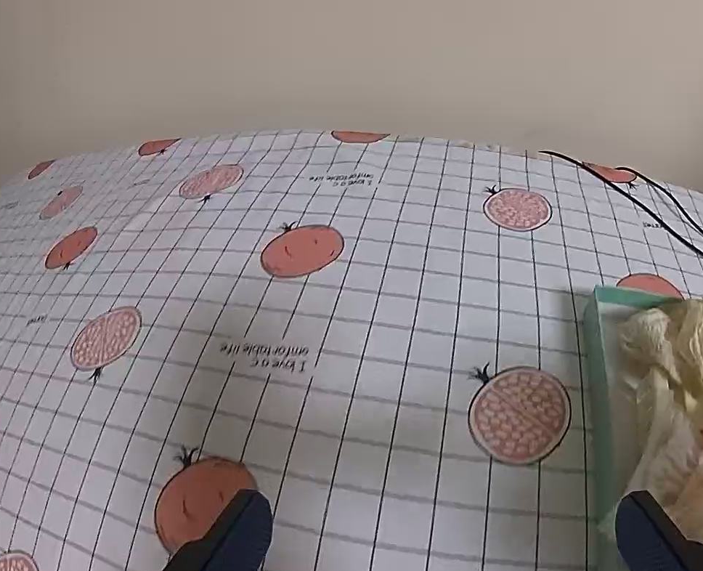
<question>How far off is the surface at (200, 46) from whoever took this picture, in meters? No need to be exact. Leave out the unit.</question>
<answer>0.51</answer>
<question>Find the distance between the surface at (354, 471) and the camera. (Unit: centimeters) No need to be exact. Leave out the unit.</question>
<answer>24</answer>
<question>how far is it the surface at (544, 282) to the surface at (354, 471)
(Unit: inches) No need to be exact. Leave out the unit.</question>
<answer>8</answer>
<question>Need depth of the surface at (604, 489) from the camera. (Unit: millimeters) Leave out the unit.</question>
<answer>192</answer>
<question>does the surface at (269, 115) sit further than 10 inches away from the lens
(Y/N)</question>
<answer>Y</answer>
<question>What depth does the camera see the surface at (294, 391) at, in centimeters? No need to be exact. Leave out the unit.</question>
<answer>28</answer>
